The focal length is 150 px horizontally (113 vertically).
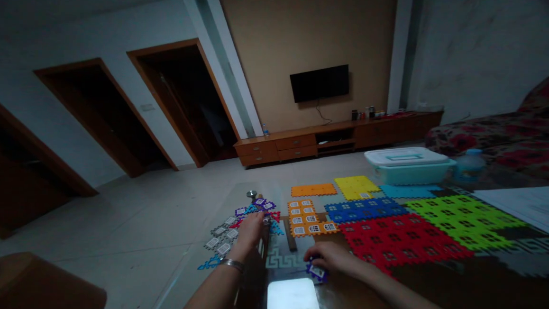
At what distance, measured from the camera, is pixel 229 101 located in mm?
1974

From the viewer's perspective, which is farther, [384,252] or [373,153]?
[373,153]

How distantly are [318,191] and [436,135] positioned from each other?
1174mm

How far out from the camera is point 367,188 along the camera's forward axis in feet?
2.041

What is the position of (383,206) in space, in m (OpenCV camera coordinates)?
(0.382, 0.240, 0.508)

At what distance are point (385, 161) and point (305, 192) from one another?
380 mm

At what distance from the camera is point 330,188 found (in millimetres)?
671

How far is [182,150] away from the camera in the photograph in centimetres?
258.4

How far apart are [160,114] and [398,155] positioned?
8.952 feet

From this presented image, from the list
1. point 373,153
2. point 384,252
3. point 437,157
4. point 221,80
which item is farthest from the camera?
point 221,80

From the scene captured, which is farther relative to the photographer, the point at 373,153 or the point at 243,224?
the point at 373,153

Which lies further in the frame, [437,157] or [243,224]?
[437,157]

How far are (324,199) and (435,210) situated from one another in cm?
34.0

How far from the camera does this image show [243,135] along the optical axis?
2216mm

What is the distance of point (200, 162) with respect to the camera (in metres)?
2.870

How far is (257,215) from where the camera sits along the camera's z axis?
1.504 ft

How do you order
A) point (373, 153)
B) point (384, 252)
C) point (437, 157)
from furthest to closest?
point (373, 153) > point (437, 157) > point (384, 252)

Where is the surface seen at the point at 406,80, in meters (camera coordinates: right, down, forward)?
(1.695, -1.262, 1.924)

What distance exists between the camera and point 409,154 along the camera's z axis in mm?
631

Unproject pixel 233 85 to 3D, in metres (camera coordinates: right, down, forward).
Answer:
(-0.498, -1.113, 1.880)

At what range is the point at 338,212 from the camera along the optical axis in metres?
0.515

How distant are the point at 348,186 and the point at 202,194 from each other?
1725 millimetres

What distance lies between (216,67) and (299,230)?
2209 mm
